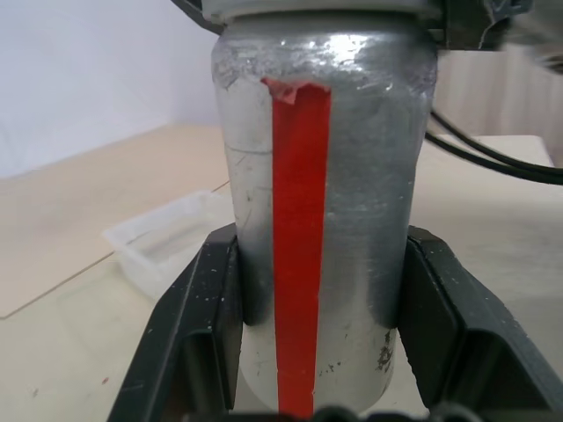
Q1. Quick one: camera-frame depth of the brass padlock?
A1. Brass padlock not found

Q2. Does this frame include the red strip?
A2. Yes

